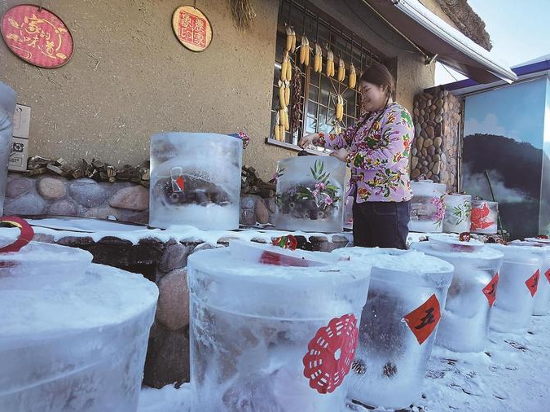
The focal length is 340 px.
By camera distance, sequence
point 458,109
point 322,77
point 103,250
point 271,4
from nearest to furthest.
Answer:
point 103,250 → point 271,4 → point 322,77 → point 458,109

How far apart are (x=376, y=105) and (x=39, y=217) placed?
1.67 meters

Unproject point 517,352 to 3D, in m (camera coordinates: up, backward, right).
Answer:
(-0.68, -1.58, 1.12)

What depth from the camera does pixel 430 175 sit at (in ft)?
14.4

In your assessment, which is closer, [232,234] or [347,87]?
[232,234]

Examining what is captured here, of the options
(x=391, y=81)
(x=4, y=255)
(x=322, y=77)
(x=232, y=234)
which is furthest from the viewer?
(x=322, y=77)

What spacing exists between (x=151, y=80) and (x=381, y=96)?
1398 mm

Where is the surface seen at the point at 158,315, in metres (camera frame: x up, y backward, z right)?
(-0.36, -1.10, -0.39)

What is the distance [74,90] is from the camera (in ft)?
5.91

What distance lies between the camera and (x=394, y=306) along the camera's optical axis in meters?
1.01

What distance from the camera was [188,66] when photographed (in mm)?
2287

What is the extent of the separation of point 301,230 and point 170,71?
4.56ft

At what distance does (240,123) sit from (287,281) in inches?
85.3

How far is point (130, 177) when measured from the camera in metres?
1.74

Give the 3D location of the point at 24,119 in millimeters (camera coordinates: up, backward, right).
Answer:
(428, -1627, -1233)

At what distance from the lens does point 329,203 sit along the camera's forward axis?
5.52ft

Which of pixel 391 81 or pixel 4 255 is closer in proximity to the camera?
pixel 4 255

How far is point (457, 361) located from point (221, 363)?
1184mm

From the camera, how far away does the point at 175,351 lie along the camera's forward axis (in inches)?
44.7

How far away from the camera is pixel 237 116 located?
2.61 m

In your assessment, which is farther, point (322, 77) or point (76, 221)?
point (322, 77)

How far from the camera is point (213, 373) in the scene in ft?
2.28

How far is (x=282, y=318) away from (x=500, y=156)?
5023mm
